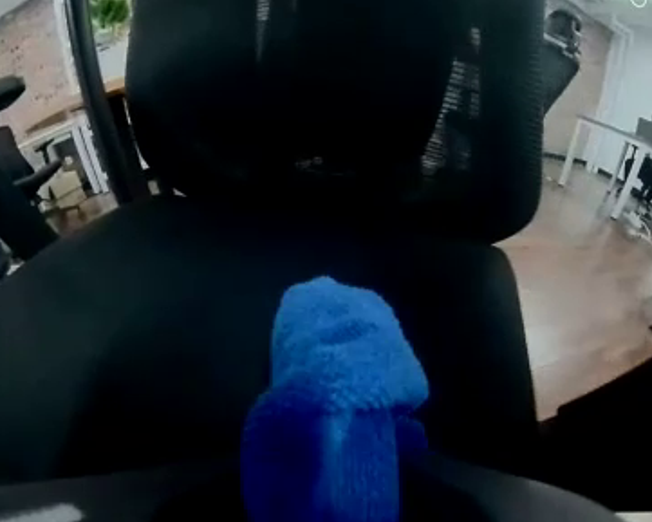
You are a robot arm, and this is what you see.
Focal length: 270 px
Input: Compare the surface at column 230, row 71 with the cloth @ column 335, row 405: which one is closer to the camera?
Output: The cloth @ column 335, row 405
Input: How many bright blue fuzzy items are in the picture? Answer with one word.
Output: One
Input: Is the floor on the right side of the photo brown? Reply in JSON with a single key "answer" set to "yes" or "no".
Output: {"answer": "yes"}
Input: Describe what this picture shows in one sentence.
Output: A fuzzy blue cloth-like item is in front of the seat of a black office chair, with desks and other chairs in the room behind it.
